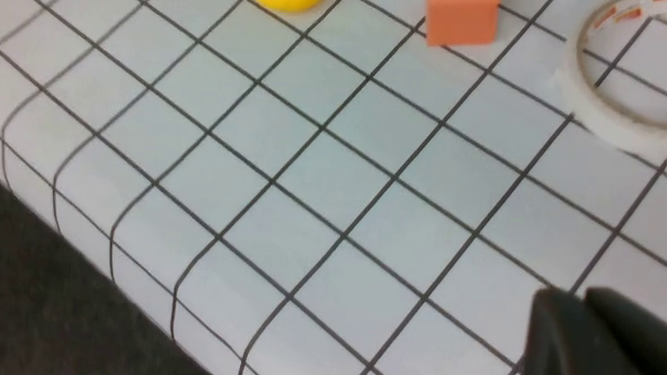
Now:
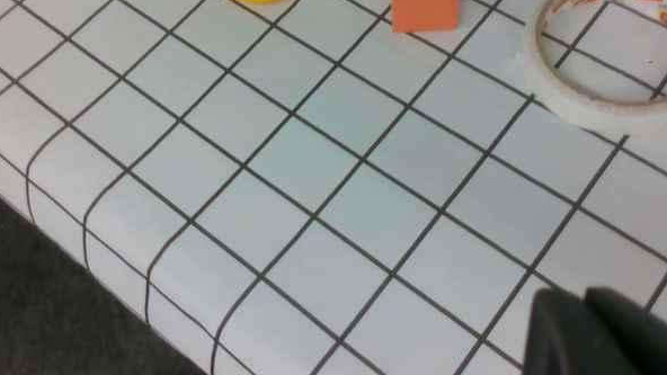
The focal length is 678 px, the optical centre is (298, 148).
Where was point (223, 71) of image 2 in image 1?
[252, 82]
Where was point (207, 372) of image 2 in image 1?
out of view
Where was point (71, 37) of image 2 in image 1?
[99, 44]
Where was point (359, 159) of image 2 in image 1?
[391, 177]
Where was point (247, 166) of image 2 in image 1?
[276, 181]
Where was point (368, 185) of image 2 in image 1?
[400, 204]
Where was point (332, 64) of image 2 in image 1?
[364, 77]
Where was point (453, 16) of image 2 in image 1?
[490, 30]
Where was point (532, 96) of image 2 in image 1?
[571, 115]
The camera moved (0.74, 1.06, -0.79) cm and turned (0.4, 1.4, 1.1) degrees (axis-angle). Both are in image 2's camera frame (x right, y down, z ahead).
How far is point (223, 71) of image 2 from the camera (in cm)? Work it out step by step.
Match in image 1: (252, 82)
Lens distortion: small
Without the rotation = (252, 82) rotated by (-0.4, -1.4, -1.1) degrees = (234, 88)
Parallax in y = 88 - 71 = 17 px
Pixels from centre = 88 - 148 = -60 px
Depth = (focal length · move down - pixels from centre · move ahead) / parallax = (678 · 1.06 - (-60) · (-0.79)) / 17 = (718.68 - 47.4) / 17 = 671.28 / 17 = 39.5 cm
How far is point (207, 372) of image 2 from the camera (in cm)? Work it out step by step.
Match in image 1: out of view, so can't triangulate
Estimated depth ≈ 33.8 cm
